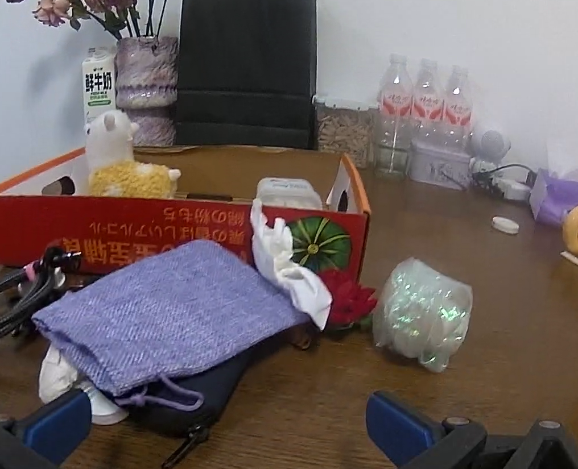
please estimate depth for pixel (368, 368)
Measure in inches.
9.9 inches
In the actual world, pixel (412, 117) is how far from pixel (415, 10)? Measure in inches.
9.1 inches
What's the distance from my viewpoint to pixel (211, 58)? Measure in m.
0.735 meters
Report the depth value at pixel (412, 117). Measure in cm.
75.9 centimeters
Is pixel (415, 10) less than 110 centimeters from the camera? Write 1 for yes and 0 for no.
1
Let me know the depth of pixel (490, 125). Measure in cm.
74.9 centimeters
